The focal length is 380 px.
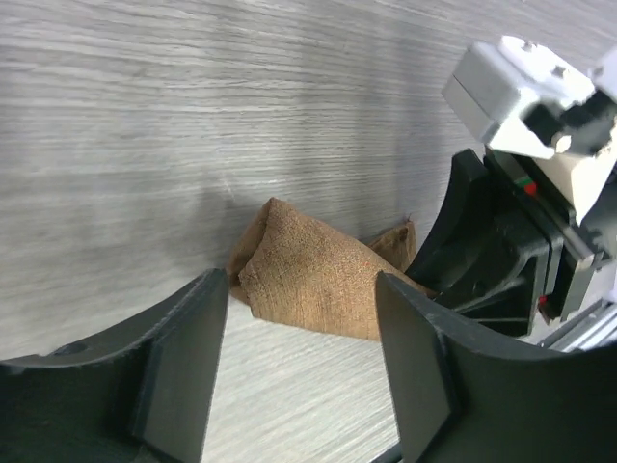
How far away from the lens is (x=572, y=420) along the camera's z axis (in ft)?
0.151

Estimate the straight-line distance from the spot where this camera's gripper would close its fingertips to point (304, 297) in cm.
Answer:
4.5

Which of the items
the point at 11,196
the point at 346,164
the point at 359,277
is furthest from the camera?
the point at 346,164

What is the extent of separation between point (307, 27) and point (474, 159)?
114mm

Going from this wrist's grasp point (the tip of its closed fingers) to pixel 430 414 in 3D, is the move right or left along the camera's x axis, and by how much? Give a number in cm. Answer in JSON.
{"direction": "right", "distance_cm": 3.1}

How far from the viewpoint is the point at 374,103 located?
0.243m

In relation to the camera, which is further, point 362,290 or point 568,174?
point 362,290

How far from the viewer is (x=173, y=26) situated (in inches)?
6.44

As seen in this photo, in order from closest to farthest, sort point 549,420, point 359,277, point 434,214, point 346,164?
point 549,420 < point 359,277 < point 346,164 < point 434,214

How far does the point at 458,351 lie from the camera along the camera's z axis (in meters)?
0.073

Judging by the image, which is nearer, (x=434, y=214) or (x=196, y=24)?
(x=196, y=24)

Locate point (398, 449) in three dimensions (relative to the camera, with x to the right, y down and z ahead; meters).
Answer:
(0.075, 0.181, 0.316)

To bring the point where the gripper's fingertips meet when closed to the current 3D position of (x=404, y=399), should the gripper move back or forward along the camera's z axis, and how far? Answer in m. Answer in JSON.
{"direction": "back", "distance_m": 0.041}

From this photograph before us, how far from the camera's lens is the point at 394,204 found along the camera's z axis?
26.8 cm

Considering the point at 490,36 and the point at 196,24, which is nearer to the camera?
the point at 196,24

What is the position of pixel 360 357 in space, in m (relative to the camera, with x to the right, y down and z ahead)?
(0.036, 0.088, 0.269)

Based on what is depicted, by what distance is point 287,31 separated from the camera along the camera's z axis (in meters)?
0.198

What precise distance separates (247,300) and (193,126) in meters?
0.091

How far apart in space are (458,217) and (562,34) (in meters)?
0.329

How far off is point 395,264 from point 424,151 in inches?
3.42

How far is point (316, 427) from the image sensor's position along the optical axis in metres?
0.253

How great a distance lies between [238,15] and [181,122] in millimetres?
60

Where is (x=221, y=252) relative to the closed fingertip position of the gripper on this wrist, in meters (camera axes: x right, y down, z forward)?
(-0.042, -0.009, 0.044)

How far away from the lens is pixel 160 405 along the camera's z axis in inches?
3.16

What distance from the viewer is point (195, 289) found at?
11.7 centimetres

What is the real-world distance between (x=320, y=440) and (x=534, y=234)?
0.192 metres

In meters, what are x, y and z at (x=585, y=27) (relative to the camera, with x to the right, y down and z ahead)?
(0.311, -0.232, 0.423)
